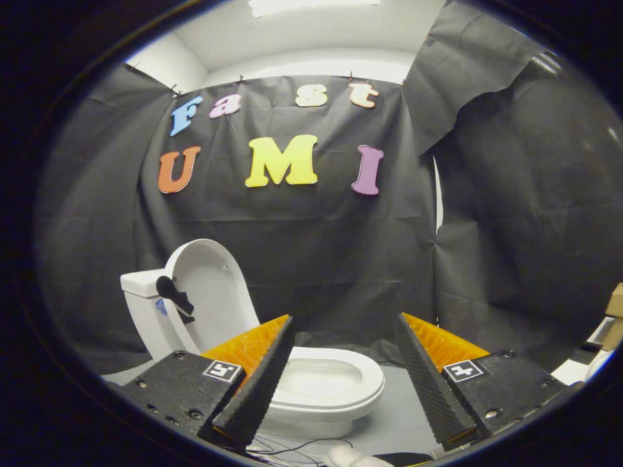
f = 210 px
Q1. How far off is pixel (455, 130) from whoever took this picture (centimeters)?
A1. 64.9 centimeters

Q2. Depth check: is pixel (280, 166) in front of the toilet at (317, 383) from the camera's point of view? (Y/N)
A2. N

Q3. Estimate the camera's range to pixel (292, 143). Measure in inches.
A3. 42.8 inches

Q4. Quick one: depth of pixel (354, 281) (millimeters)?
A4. 1163 millimeters

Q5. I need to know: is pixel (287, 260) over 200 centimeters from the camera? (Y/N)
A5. N

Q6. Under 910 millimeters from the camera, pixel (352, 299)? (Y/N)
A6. N

